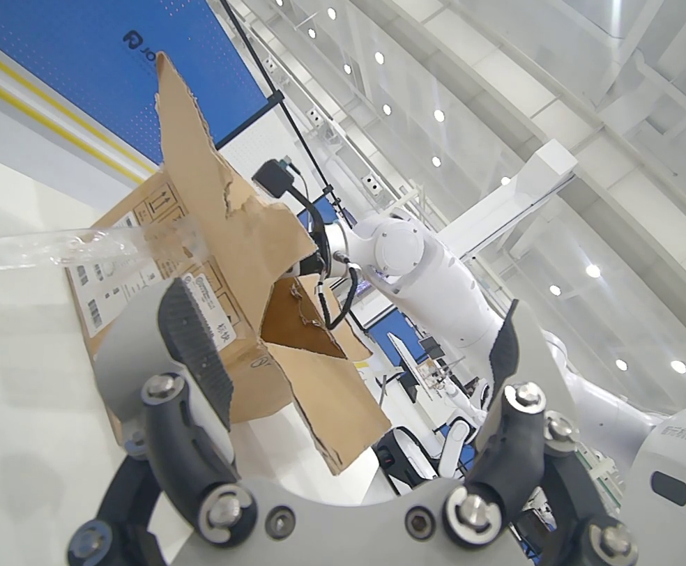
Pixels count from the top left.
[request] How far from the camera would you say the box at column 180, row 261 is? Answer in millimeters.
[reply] 304 millimeters
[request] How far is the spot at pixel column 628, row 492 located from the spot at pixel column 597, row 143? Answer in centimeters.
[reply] 556.9 centimeters
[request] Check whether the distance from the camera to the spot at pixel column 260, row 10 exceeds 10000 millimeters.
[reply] no
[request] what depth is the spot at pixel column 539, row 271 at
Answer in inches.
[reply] 248.3 inches
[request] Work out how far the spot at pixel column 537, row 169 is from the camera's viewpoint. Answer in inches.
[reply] 181.9 inches
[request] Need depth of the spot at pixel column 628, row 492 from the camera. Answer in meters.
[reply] 0.378 meters
